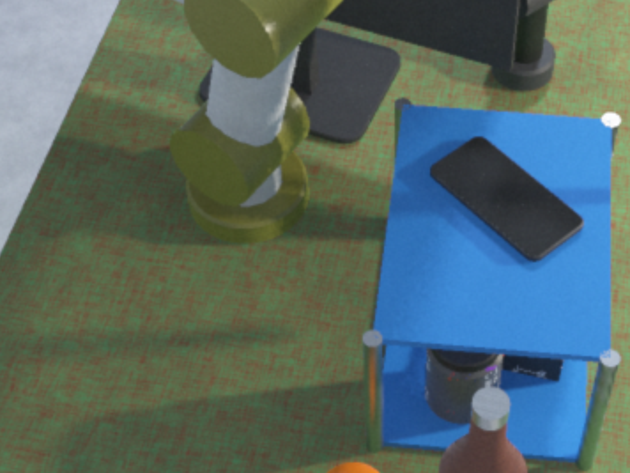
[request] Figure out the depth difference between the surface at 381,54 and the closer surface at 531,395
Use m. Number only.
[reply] 0.32
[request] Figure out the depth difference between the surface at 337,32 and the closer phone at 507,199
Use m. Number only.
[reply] 0.45
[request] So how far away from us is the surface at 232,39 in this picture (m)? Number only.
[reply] 1.24
